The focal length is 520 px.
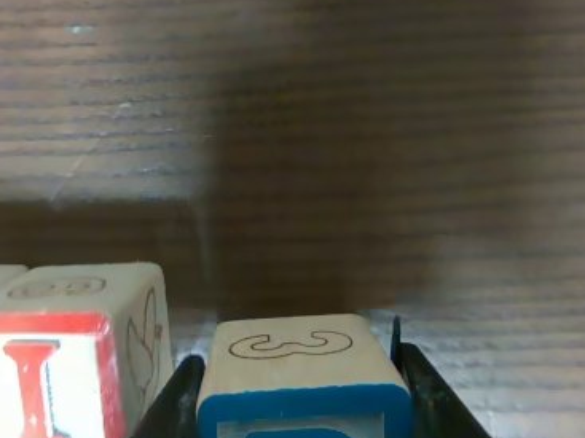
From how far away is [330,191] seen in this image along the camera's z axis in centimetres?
10.8

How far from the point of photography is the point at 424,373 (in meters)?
0.080

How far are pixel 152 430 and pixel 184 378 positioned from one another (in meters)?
0.016

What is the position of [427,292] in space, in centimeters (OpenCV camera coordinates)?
(2.9, 1.6, 11.2)

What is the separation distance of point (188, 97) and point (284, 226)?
3.3 cm

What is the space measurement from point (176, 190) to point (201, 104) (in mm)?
19

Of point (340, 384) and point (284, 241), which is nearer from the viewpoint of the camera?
point (340, 384)

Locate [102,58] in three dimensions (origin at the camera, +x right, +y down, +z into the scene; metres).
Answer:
(-0.039, -0.033, 0.105)

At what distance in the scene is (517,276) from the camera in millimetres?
110

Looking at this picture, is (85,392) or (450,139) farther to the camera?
(450,139)

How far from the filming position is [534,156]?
106 millimetres

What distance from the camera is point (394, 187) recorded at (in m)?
0.108

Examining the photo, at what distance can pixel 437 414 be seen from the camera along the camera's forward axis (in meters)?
0.069

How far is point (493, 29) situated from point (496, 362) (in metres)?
0.070

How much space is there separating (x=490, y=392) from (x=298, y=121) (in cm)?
7.3

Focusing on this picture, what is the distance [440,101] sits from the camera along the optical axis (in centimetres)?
10.5

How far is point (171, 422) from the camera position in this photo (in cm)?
6.9

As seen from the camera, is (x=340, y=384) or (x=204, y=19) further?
(x=204, y=19)

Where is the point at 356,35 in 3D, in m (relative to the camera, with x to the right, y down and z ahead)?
(0.013, -0.037, 0.103)

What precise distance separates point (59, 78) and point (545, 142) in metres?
0.101

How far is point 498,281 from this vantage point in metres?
0.111
